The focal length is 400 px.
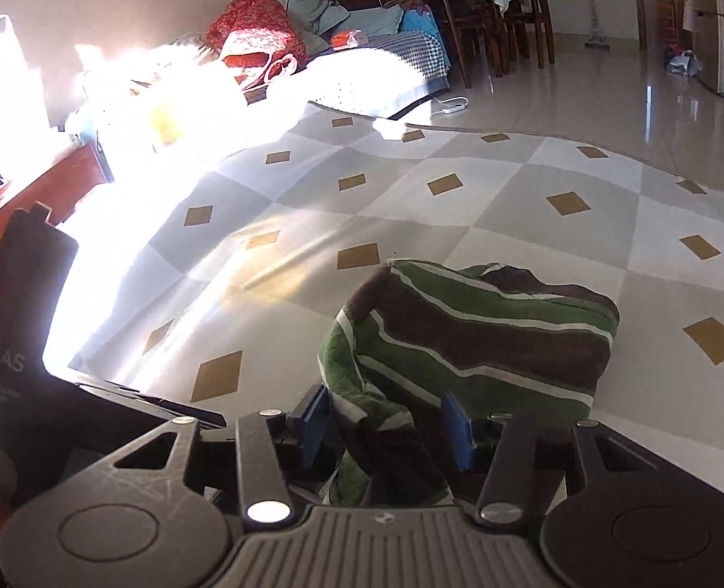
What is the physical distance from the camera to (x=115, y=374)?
394mm

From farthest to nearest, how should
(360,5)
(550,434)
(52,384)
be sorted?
1. (360,5)
2. (52,384)
3. (550,434)

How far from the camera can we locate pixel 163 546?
0.144 ft

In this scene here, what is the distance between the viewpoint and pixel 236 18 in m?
1.25

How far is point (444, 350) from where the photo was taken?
9.03 inches

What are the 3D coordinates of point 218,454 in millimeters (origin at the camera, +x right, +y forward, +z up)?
(-34, 82, -37)

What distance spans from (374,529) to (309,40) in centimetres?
194.9

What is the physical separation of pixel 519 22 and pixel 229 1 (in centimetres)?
183.3

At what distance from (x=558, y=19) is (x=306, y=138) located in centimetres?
414.4

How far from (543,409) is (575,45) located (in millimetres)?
4442

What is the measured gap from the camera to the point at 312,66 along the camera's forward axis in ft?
4.10

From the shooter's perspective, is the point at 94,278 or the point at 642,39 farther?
the point at 642,39

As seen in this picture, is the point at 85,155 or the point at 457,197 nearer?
the point at 457,197

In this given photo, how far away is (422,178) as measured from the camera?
1.811ft

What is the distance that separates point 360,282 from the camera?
1.222 feet

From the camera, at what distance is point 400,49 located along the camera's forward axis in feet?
5.02

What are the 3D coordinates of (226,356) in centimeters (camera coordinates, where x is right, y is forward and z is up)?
(-11.7, 32.5, -5.3)

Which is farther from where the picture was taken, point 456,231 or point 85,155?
point 85,155

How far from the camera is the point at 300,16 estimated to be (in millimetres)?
1658

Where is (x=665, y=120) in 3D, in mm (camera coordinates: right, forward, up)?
(1493, 1400, 886)

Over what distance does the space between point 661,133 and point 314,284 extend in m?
1.79

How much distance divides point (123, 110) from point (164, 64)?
712mm

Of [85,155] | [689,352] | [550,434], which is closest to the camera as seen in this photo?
[550,434]
